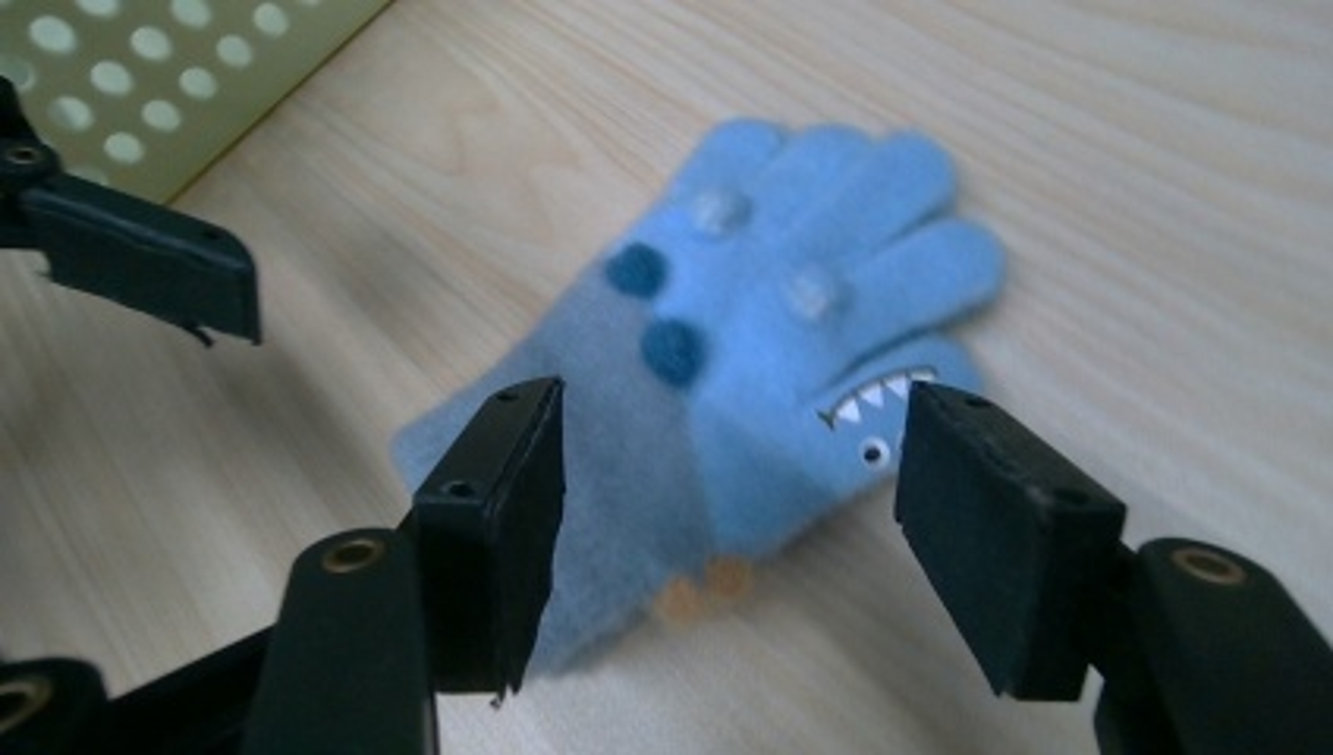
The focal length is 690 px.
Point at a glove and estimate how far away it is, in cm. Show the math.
Location: (756, 344)
Edges: (622, 240), (814, 524)
Size in the image = √((814 − 622)² + (524 − 240)²) = 343 px
Physical size ≈ 7.1 cm
Depth = focal length × physical size ÷ size in the image = 690 × 7.1 ÷ 343 = 14.3 cm
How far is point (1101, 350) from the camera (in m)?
0.14
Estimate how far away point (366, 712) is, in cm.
4.8
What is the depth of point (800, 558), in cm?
14.0
